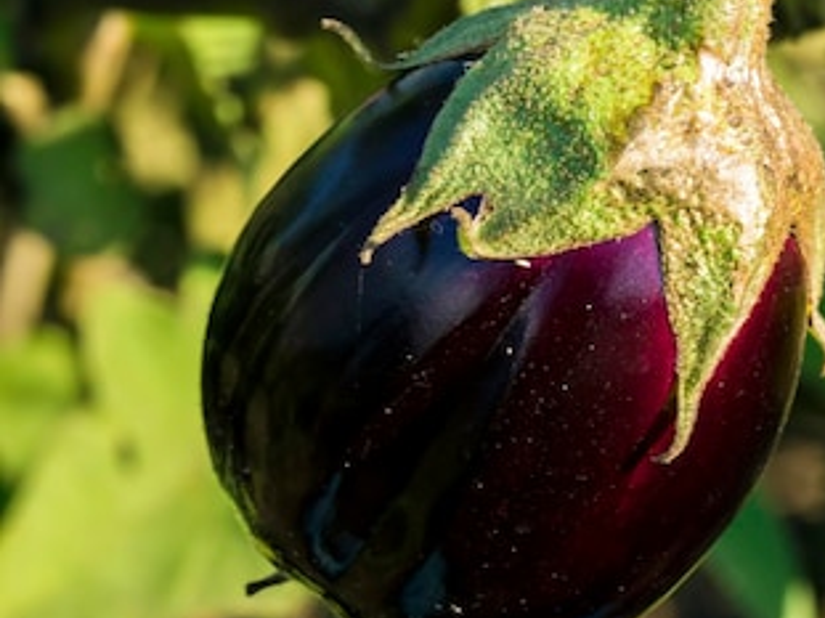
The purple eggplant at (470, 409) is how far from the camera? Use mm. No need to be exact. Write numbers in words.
Six hundred one millimetres.

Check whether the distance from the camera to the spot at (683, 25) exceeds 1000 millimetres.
No.

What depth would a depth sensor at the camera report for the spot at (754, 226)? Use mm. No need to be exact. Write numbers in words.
Five hundred ninety-four millimetres.

